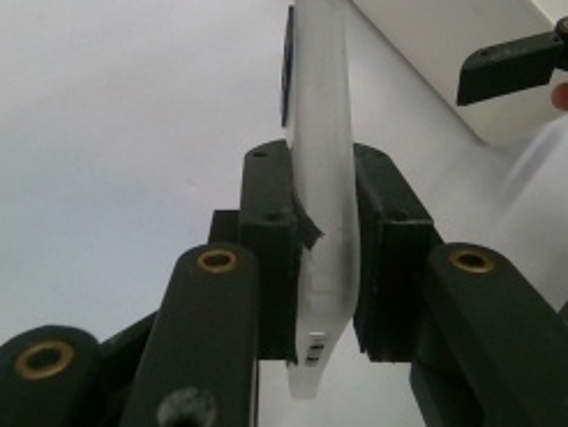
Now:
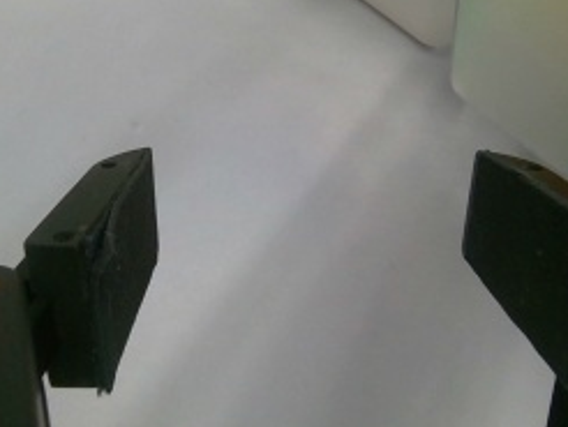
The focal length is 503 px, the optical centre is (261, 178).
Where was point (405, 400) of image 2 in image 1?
out of view
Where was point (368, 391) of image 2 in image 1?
out of view
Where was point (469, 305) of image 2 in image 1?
hidden
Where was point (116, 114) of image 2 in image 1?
[175, 170]
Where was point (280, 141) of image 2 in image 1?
hidden
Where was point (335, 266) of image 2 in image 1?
[349, 354]
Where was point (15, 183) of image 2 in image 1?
[74, 224]
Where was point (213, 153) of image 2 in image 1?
hidden
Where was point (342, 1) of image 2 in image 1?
[409, 82]
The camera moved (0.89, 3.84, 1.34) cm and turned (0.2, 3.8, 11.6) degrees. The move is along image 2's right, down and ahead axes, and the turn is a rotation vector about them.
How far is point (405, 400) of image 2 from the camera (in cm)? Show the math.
Match in image 1: out of view, so can't triangulate
Estimated depth ≈ 22.4 cm
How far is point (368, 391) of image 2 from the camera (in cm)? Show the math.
Match in image 1: out of view, so can't triangulate
Estimated depth ≈ 22.1 cm
